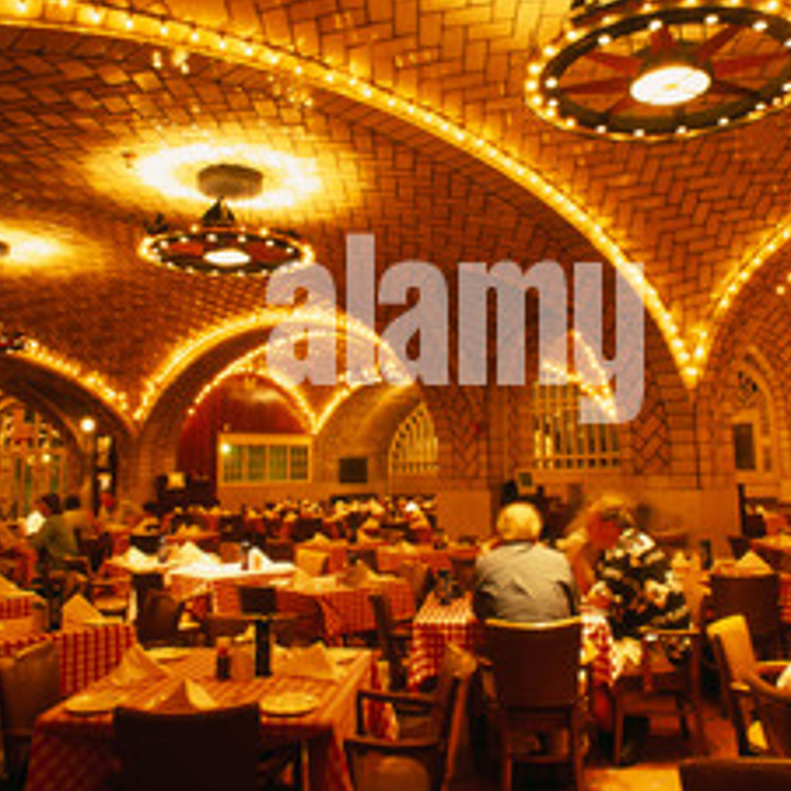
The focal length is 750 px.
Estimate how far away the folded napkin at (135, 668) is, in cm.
306.6
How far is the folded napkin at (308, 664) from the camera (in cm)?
307.4
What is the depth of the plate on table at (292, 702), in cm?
262.1
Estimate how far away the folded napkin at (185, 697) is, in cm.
260.5
